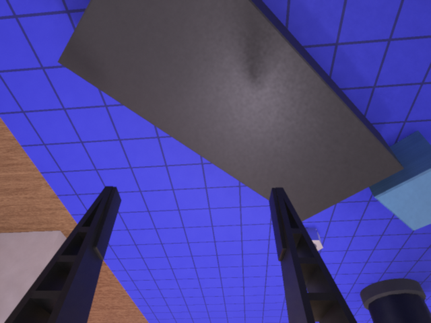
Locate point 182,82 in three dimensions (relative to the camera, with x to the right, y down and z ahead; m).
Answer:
(-0.019, -0.046, 0.162)

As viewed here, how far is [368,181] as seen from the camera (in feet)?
0.714

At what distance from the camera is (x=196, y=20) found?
140mm

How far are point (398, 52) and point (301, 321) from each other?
189 mm

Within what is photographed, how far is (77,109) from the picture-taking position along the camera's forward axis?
227mm

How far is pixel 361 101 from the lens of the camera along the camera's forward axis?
0.220 meters

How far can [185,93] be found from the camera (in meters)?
0.167

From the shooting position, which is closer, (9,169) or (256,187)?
(256,187)

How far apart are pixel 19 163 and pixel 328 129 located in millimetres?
1503

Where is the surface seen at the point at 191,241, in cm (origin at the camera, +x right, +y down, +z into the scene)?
(-3.1, 10.3, 36.0)

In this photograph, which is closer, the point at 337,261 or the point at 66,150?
the point at 66,150

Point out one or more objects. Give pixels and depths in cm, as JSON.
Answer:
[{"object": "box", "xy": [233, 94], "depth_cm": 16.7}, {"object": "block", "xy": [409, 183], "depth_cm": 22.3}]

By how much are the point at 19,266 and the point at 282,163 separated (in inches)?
71.95

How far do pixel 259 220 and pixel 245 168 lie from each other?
137 mm

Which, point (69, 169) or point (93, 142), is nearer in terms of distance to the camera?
point (93, 142)

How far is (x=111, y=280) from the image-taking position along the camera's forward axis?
84.61 inches

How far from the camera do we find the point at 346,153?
0.650ft

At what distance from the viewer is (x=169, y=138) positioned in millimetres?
246
